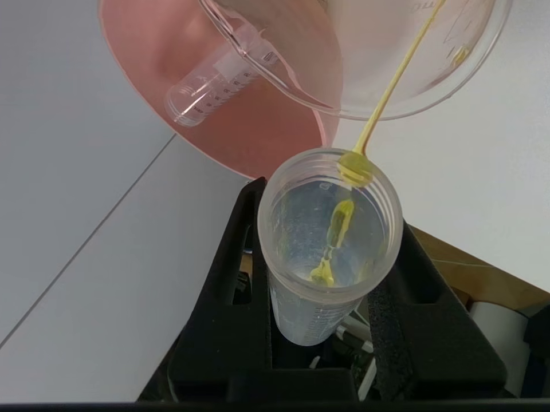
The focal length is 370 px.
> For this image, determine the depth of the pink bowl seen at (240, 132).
Roughly 28.0 cm
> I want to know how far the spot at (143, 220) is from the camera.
Roughly 44.8 cm
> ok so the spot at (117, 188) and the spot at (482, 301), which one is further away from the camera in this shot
The spot at (482, 301)
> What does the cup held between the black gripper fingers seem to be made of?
It seems to be made of clear plastic.
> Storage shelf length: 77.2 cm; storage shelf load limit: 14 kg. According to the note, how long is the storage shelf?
77.2 cm
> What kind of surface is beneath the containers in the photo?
They are over a smooth, pale grey-white surface.
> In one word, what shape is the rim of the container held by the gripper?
Round
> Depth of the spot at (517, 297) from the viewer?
Roughly 217.5 cm
